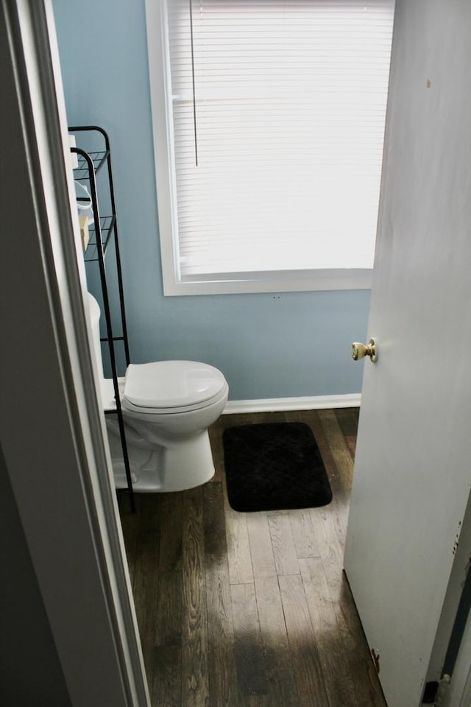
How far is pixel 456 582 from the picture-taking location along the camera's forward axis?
1117mm

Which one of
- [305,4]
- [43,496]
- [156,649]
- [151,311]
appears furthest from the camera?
[151,311]

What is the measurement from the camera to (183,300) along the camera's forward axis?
8.47 feet

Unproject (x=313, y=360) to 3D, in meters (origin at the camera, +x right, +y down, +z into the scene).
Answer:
(0.39, 0.03, 2.77)

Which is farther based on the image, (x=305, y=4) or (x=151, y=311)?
(x=151, y=311)

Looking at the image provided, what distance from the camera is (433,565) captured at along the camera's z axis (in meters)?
1.18

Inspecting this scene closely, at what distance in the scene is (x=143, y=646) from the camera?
1701 millimetres

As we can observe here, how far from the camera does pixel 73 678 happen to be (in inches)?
39.0

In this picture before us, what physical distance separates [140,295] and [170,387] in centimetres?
58

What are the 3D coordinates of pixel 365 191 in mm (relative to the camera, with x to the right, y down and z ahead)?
(589, -735, 2537)

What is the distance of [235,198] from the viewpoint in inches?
98.4

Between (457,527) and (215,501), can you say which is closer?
(457,527)

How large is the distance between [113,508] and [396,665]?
38.0 inches

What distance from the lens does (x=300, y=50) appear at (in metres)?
2.27

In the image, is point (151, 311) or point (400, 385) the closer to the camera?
point (400, 385)

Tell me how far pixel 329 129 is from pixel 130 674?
84.8 inches

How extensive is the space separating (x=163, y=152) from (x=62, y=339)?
5.88 feet

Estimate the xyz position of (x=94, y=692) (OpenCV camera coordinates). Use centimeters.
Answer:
(-26, 62, 102)

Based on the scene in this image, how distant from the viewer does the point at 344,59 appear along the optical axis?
7.55 ft

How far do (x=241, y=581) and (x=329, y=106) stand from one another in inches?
75.4

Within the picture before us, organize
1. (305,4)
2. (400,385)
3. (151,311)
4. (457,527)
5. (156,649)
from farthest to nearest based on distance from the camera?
(151,311) > (305,4) > (156,649) > (400,385) > (457,527)

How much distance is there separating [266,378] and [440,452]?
1.69 metres

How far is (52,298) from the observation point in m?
0.70
